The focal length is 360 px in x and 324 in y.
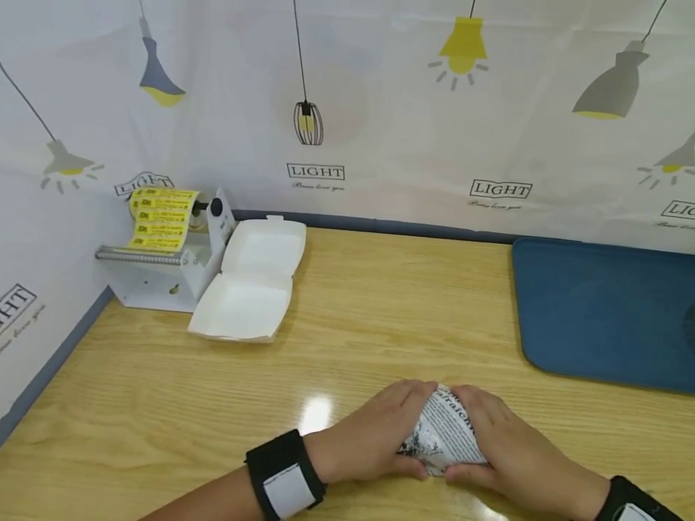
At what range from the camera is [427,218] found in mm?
628

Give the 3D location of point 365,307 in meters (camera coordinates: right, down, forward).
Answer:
(0.027, 0.080, 0.552)

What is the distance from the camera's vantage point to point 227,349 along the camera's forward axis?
1.691 feet

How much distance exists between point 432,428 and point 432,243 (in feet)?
1.140

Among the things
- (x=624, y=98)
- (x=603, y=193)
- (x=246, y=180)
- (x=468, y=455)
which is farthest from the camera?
(x=246, y=180)

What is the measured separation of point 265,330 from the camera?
1.615 feet

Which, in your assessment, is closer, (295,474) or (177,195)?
(295,474)

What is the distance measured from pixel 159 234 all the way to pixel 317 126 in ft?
0.927

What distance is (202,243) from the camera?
1.926 ft

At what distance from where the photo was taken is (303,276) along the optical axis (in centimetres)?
59.9

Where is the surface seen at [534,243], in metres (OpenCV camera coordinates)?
(0.329, -0.034, 0.617)

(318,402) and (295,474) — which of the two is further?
(318,402)

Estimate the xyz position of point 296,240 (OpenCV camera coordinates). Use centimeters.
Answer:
(-8.3, -3.6, 60.2)

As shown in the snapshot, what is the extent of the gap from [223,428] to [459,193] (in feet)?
1.615

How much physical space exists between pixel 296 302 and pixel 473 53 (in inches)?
16.98

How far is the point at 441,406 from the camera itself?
1.319 feet

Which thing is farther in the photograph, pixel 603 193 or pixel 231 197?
pixel 231 197

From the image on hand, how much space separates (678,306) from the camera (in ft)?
1.624

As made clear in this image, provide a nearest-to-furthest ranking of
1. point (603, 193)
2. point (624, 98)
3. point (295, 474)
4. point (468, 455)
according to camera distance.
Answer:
point (295, 474) < point (468, 455) < point (624, 98) < point (603, 193)

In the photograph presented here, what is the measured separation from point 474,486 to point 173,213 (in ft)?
1.743

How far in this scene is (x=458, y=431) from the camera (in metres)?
0.379

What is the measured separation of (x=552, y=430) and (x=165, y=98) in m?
0.665

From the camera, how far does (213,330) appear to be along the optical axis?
0.494 meters
